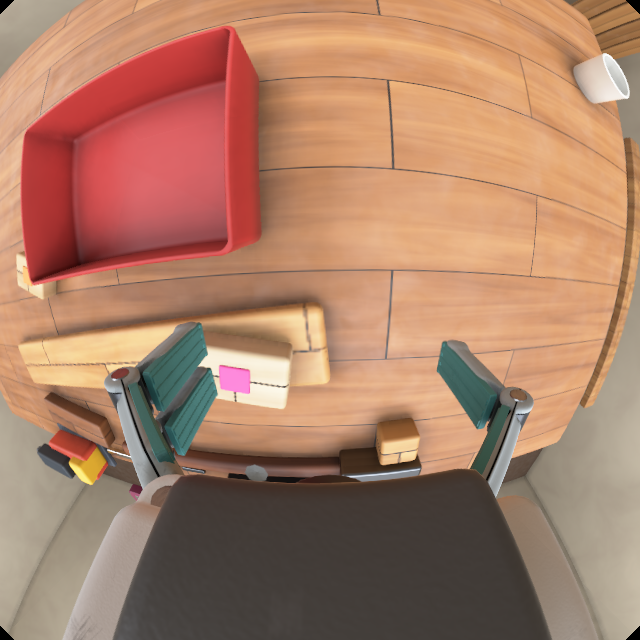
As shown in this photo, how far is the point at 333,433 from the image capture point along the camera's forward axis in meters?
0.33

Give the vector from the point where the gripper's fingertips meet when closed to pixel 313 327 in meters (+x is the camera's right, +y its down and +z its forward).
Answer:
(-0.008, -0.013, 0.122)

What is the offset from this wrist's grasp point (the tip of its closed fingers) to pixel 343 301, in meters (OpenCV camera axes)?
(0.021, -0.039, 0.135)

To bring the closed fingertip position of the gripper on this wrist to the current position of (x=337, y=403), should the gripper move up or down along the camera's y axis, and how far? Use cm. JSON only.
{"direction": "down", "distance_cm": 8.2}

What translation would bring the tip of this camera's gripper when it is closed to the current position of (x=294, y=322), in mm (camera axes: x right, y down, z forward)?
(-26, -18, 120)

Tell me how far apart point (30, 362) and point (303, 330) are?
0.54 meters

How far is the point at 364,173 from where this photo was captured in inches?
8.66

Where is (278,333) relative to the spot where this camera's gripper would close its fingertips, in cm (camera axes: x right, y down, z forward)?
(-4.2, -0.7, 12.4)

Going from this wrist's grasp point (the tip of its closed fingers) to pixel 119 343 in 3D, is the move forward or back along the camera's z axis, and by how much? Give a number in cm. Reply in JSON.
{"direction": "forward", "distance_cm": 13.2}

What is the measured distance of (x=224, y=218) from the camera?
23.2 centimetres

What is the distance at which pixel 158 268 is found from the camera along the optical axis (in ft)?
0.83

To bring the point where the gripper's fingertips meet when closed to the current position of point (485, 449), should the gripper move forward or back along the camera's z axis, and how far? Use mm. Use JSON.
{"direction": "back", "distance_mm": 70}

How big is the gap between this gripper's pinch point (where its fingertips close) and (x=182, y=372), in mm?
68

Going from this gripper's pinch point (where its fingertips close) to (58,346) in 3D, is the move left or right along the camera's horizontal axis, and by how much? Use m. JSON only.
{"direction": "left", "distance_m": 0.405}

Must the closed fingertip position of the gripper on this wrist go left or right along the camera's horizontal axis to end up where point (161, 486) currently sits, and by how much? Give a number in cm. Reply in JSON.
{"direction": "left", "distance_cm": 3.4}

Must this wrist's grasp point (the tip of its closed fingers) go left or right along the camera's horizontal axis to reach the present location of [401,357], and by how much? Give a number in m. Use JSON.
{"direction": "right", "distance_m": 0.090}

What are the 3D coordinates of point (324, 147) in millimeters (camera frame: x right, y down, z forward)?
(4, -159, 211)

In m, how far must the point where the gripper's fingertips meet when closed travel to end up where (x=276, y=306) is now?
0.14
